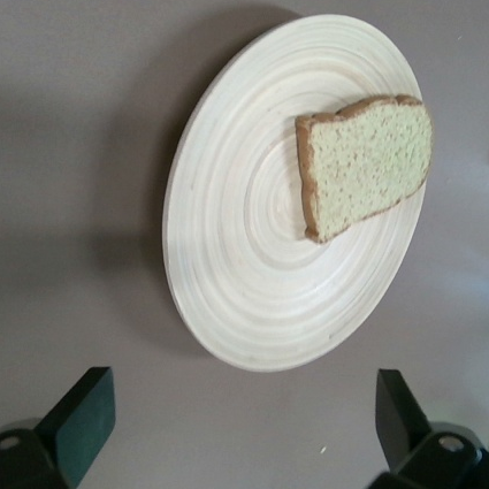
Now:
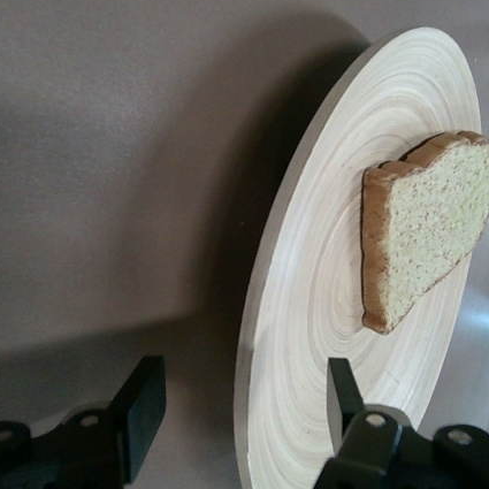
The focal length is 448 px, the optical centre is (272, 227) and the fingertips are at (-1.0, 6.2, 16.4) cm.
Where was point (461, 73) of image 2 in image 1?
[387, 48]
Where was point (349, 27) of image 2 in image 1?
[288, 13]
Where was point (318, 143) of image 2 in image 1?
[219, 88]
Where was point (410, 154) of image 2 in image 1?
[344, 109]
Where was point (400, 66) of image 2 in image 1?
[313, 41]
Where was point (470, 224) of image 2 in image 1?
[407, 171]
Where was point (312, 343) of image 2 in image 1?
[250, 235]
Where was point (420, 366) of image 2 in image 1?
[366, 284]
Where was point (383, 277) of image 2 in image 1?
[313, 198]
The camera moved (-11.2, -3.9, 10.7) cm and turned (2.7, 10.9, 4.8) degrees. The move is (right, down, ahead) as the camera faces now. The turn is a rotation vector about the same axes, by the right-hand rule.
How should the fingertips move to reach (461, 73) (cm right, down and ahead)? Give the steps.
Match in image 1: (387, 48)
Lens distortion: small
Corrected for the turn = (387, 48) rotated by (-2.7, -10.9, -4.8) degrees = (285, 71)
Disparity in x = 285 - 461 = -176 px
Pixels from centre = 285 - 272 = 13 px
Depth = (focal length × move right - pixels from centre × move ahead) / disparity = (448 × (-11.2) - 13 × 10.7) / (-176) = (-5017.6 - 139.1) / (-176) = -5156.7 / (-176) = 29.3 cm
Right of the camera ≈ 12.5 cm
Down from the camera ≈ -10.2 cm
From the fingertips = (right, down, depth) - fingertips = (12.5, -10.2, 29.3) - (-1.0, 6.2, 16.4) = (13.5, -16.4, 12.9) cm
Between the fingers? no
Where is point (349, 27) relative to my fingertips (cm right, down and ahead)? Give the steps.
Match in image 1: (288, 13)
Lens distortion: small
Corrected for the turn = (288, 13) rotated by (-2.7, -10.9, -4.8) degrees = (186, 38)
Disparity in x = 186 - 349 = -163 px
Pixels from centre = 186 - 272 = -86 px
Depth = (focal length × move right - pixels from centre × move ahead) / disparity = (448 × (-11.2) - (-86) × 10.7) / (-163) = (-5017.6 - (-920.2)) / (-163) = -4097.4 / (-163) = 25.1 cm
Right of the camera ≈ 4.3 cm
Down from the camera ≈ -11.4 cm
From the fingertips = (right, down, depth) - fingertips = (4.3, -11.4, 25.1) - (-1.0, 6.2, 16.4) = (5.3, -17.6, 8.7) cm
Between the fingers? no
